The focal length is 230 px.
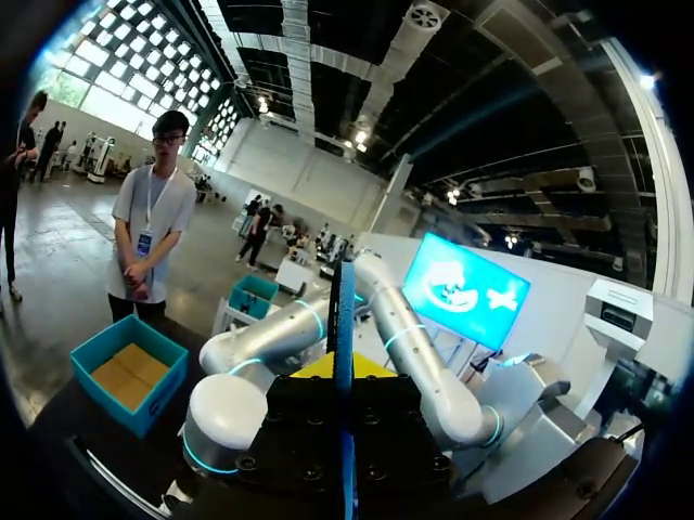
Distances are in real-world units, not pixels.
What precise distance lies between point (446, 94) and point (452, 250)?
3843 millimetres

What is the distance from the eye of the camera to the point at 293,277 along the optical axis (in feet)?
13.696

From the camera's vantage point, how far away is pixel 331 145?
776.9 cm

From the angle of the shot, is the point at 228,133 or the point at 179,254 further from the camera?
the point at 228,133

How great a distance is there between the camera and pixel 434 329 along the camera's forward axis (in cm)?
320.5

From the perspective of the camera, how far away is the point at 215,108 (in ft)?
19.542

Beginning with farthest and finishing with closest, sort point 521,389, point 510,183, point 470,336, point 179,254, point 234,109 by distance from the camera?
point 234,109
point 510,183
point 179,254
point 470,336
point 521,389

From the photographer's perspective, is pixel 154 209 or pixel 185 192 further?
pixel 185 192

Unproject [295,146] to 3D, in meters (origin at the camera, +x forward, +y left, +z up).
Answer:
(7.772, 1.905, 4.519)

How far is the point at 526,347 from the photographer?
2.040 meters

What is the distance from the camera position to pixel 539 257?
485.8 centimetres

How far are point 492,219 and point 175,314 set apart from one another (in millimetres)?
8005

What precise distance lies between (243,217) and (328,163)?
11.928 feet

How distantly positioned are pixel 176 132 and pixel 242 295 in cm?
111.1

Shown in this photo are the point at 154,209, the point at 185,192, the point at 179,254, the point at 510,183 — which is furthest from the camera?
the point at 510,183

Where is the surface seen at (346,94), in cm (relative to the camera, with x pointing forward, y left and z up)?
(495.7, -2.6, 461.7)

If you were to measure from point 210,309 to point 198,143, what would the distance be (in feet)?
23.768

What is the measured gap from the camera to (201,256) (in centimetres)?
395.1

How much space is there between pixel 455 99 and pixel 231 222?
24.702 feet

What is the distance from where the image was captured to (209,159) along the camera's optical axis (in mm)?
7393

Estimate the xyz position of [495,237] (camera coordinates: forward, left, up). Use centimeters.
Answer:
(667.1, -515.5, 95.0)

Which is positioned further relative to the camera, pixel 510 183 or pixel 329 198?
pixel 329 198

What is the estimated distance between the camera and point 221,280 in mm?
3557
